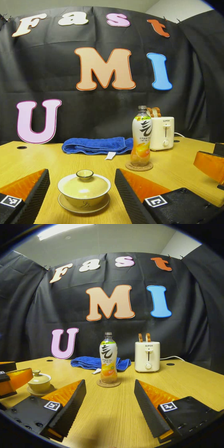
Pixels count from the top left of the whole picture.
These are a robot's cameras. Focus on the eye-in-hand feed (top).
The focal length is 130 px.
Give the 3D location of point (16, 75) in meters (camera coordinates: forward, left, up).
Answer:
(0.613, 0.595, 0.286)

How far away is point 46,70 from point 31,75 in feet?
0.37

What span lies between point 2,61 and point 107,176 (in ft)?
3.27

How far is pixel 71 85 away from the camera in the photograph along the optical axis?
0.68m

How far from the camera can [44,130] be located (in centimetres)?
61.9

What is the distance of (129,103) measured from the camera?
0.71 meters

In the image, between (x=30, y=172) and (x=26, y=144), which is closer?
(x=30, y=172)

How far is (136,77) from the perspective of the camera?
73.2 centimetres

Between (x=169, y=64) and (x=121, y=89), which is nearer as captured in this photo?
(x=121, y=89)

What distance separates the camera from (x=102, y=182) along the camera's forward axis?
0.17 metres

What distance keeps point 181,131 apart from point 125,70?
1.949ft

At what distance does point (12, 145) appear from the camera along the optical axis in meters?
0.49

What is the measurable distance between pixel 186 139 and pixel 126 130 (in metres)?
0.40

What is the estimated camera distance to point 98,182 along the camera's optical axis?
0.17 meters

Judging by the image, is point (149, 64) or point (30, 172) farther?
point (149, 64)

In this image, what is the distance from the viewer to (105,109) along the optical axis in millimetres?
694

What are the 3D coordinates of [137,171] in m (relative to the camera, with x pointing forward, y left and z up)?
(0.320, -0.082, -0.187)
